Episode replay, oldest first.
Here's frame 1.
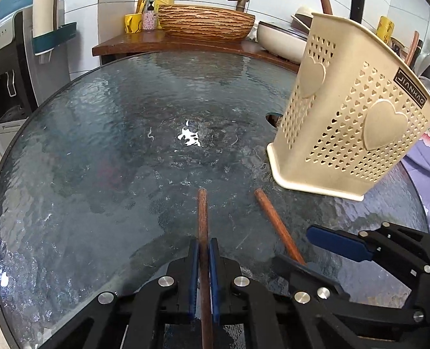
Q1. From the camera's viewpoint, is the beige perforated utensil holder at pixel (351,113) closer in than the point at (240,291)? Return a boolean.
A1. False

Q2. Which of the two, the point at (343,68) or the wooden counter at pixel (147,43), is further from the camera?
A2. wooden counter at pixel (147,43)

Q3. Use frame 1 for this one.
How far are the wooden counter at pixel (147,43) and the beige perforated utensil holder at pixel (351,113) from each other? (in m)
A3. 0.661

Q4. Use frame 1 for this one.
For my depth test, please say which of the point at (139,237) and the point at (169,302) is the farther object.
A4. point at (139,237)

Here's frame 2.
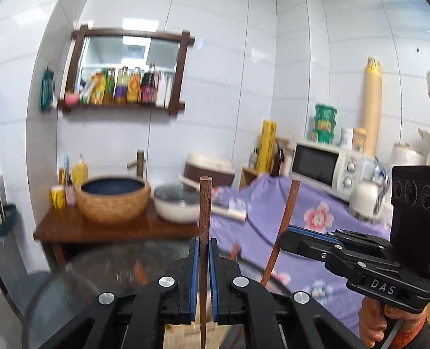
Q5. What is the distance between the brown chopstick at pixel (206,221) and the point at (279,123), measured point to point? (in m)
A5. 1.413

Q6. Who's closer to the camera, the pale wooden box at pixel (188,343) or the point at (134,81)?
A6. pale wooden box at pixel (188,343)

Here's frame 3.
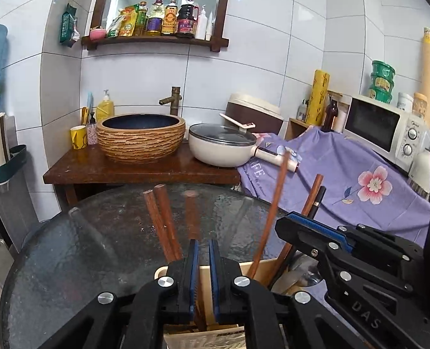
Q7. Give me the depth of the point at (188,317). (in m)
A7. 0.061

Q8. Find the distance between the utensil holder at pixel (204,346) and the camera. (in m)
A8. 0.141

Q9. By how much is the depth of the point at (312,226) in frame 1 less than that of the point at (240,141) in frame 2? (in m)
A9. 1.270

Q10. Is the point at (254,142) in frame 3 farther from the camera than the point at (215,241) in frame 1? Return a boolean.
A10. True

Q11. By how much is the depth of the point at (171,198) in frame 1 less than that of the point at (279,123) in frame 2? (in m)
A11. 1.224

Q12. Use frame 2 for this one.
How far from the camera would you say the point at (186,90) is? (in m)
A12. 1.160

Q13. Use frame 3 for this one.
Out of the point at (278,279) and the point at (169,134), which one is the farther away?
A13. point at (169,134)

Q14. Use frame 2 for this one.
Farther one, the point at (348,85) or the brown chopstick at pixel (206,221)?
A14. point at (348,85)

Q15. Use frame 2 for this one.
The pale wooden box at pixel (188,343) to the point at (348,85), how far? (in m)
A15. 1.560

